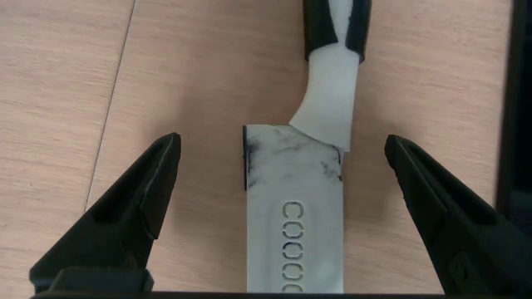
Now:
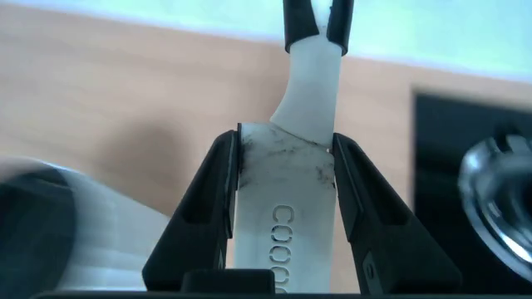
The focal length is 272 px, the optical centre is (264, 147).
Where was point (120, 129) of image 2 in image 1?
out of view
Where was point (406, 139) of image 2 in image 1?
out of view
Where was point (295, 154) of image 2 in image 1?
moved
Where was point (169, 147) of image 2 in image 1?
out of view
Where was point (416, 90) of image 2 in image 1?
out of view
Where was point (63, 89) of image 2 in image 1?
out of view
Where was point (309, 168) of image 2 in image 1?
moved
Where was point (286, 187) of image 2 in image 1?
moved
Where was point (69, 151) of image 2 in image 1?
out of view
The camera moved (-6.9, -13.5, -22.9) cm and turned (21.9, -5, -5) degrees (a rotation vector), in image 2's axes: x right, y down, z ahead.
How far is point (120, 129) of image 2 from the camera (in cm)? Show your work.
Same point in image 1: out of view, so can't triangulate
Depth by eye ~ 52.4 cm
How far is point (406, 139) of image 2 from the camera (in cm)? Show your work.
Same point in image 1: out of view, so can't triangulate
Depth by eye ~ 49.4 cm
